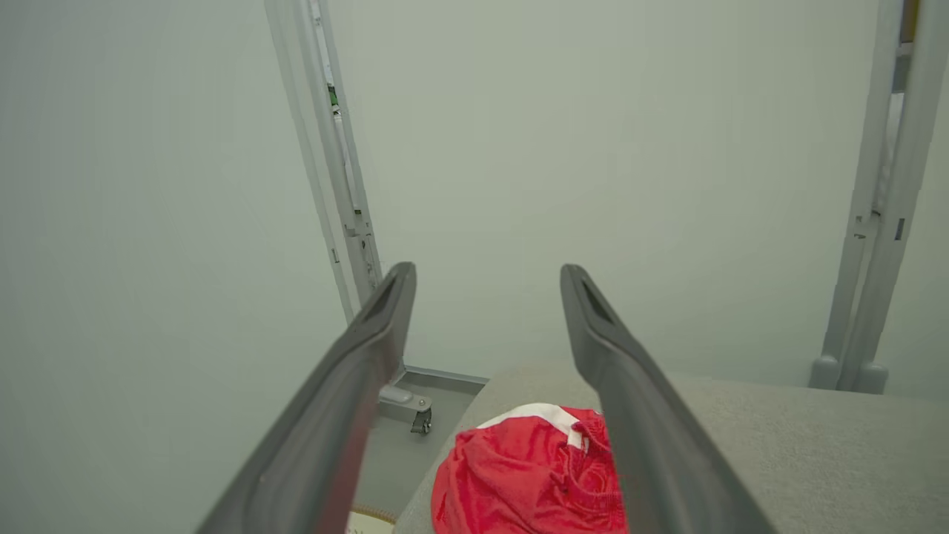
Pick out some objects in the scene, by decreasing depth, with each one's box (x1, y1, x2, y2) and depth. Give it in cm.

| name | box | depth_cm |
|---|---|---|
| black caster wheel | [411, 409, 431, 435] | 94.9 |
| white partition panel | [328, 0, 878, 384] | 61.8 |
| red cloth garment | [431, 403, 628, 534] | 30.8 |

